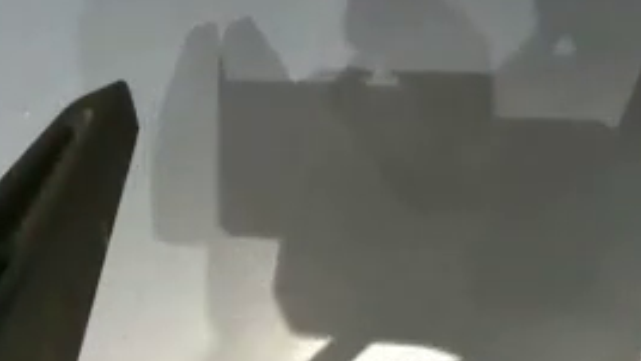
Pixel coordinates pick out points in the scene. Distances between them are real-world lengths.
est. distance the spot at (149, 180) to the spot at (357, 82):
5 centimetres.
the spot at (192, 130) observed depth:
18 centimetres.
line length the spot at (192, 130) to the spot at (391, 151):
4 centimetres.
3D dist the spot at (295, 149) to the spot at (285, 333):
4 centimetres.
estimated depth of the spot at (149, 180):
18 centimetres.
